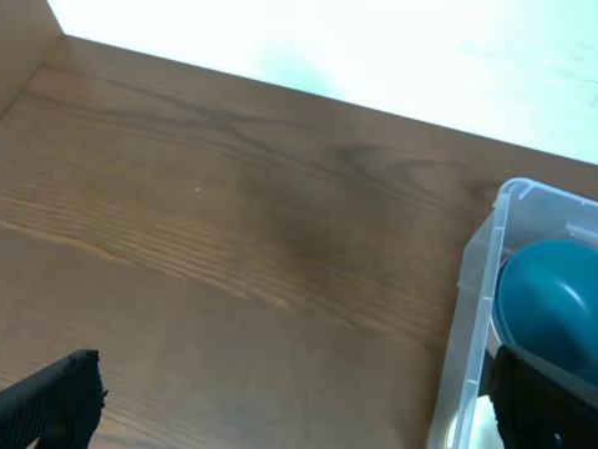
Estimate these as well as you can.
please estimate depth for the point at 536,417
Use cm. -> Around 7.1 cm.
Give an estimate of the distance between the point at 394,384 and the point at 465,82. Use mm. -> Looks like 421 mm.
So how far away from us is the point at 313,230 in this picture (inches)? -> Looks like 22.0 in.
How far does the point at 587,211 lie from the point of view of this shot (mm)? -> Approximately 450 mm.
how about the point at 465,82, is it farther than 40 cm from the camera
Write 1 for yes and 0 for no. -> 1
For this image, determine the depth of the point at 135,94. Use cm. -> 63.7 cm or so.
